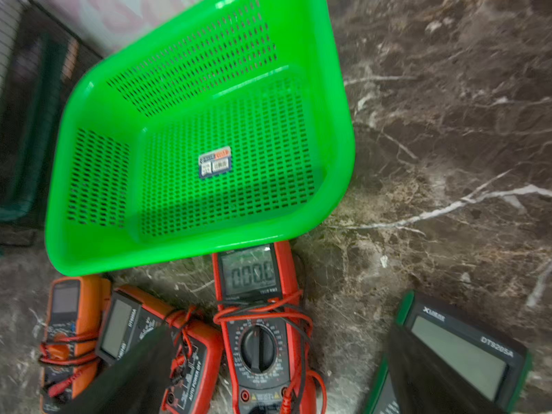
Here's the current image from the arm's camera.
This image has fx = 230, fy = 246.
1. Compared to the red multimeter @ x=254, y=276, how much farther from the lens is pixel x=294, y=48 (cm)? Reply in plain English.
Around 7.3 cm, I think.
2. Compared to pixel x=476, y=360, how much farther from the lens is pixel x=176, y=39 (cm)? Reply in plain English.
Around 11.9 cm, I think.
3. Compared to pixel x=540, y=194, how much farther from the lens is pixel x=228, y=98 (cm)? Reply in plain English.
Around 14.8 cm, I think.
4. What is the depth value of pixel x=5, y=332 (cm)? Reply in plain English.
It's 44.9 cm away.
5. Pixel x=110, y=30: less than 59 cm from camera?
Yes.
